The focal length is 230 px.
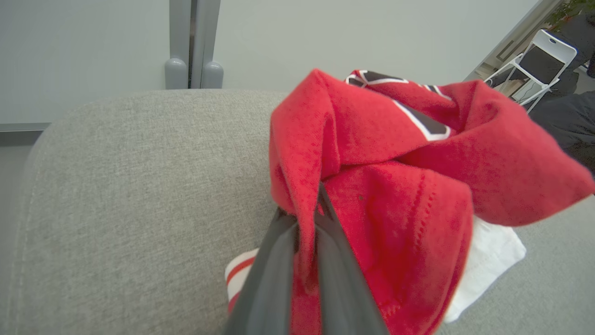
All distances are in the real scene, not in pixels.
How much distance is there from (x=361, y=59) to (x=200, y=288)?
0.638 m

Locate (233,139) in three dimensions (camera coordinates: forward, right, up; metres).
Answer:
(0.194, -0.055, 0.023)

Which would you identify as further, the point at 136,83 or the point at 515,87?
the point at 515,87

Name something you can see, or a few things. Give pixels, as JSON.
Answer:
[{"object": "red jersey", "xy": [395, 196]}]

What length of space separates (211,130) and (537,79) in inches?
114.42

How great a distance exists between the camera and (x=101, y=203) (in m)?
0.138

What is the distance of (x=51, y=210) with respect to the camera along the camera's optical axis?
0.445ft

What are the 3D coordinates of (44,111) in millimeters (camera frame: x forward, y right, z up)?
(399, -471, 101)

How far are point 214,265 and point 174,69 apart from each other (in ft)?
1.432

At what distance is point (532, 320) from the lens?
0.176 metres

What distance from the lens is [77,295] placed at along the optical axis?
11.0 centimetres

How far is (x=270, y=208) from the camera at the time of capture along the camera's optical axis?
0.159 metres

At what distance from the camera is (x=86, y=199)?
0.138 metres

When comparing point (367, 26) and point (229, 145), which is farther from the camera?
point (367, 26)

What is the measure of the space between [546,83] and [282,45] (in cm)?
263.8

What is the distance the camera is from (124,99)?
207mm

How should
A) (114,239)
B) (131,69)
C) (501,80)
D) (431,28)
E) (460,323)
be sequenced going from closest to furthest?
(114,239), (460,323), (131,69), (431,28), (501,80)

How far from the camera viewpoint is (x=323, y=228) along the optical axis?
77mm
